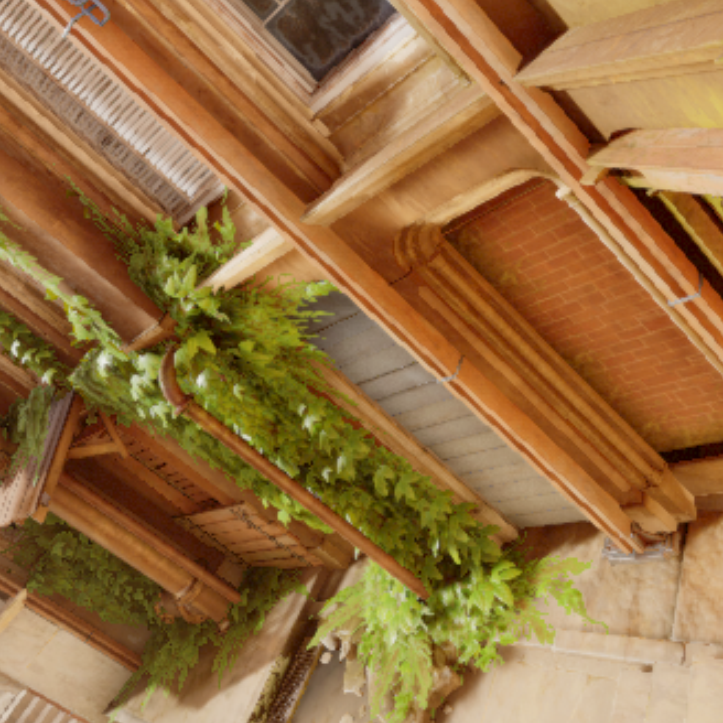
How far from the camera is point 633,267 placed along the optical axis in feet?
15.9

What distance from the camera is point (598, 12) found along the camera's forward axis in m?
3.13

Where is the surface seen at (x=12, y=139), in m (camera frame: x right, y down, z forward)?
(-3.13, -2.02, 6.28)

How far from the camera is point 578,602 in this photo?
24.1 feet

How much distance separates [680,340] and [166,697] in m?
10.0

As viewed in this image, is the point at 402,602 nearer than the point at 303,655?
Yes

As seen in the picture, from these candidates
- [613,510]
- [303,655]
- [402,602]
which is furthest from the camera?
[303,655]

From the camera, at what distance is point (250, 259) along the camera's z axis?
19.6 ft

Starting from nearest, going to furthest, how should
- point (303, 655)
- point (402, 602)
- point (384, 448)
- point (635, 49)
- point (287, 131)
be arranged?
1. point (635, 49)
2. point (287, 131)
3. point (384, 448)
4. point (402, 602)
5. point (303, 655)

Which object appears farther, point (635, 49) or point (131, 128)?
point (131, 128)

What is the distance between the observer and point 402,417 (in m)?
7.76

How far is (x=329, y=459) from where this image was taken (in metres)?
7.92

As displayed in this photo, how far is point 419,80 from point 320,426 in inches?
158

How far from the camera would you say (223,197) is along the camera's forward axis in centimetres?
618

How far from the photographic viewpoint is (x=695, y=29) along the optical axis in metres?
2.34

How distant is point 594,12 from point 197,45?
2.87 metres

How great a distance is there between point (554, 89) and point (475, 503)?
563 cm

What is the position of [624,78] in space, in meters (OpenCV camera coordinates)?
(1.22, -1.31, 3.02)

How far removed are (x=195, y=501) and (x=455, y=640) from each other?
517 centimetres

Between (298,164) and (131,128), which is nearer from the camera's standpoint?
(298,164)

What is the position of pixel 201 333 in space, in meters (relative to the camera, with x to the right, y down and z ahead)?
(-1.56, -0.33, 7.14)

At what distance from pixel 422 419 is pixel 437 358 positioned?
6.02 ft

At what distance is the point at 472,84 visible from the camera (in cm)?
418
